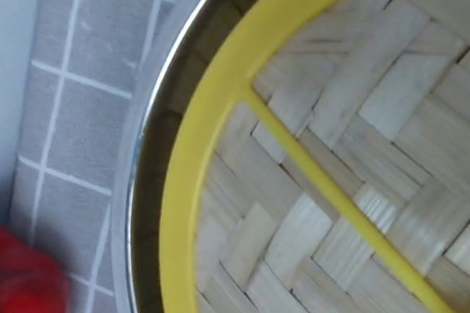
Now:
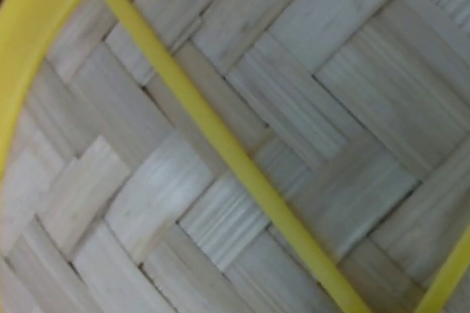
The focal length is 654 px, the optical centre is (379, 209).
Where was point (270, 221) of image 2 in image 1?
[373, 251]
